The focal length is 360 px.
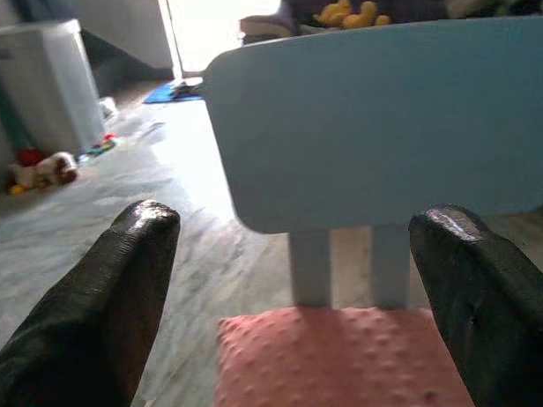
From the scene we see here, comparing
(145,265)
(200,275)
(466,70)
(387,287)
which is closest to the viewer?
(145,265)

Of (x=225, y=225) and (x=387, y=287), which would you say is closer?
(x=387, y=287)

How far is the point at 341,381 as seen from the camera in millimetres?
322

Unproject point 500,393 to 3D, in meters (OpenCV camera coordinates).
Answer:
(0.042, 0.035, 0.065)

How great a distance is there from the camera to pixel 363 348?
0.35 meters

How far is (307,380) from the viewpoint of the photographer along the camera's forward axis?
1.064ft

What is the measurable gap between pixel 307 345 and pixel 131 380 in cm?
30.8

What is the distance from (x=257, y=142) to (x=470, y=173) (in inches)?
8.24

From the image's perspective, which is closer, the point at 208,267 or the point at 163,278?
the point at 163,278

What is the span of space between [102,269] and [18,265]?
1.21m

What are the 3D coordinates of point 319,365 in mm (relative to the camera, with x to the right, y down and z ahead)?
(45, 152, 336)

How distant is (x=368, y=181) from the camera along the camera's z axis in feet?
1.15

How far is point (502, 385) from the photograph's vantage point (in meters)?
0.06

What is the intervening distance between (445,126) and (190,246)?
853 millimetres

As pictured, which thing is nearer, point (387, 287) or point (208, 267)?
point (387, 287)

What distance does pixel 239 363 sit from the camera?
354 mm

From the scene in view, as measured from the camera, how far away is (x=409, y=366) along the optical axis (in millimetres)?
330

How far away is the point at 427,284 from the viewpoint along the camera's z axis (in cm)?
9.4

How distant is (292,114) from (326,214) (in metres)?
0.11

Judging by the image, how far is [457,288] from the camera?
0.250ft

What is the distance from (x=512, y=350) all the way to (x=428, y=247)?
33 mm

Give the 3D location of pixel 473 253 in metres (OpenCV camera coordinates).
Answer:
(0.041, 0.010, 0.071)

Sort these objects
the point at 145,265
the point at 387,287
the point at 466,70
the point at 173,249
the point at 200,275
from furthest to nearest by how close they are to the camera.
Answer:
the point at 200,275
the point at 387,287
the point at 466,70
the point at 173,249
the point at 145,265
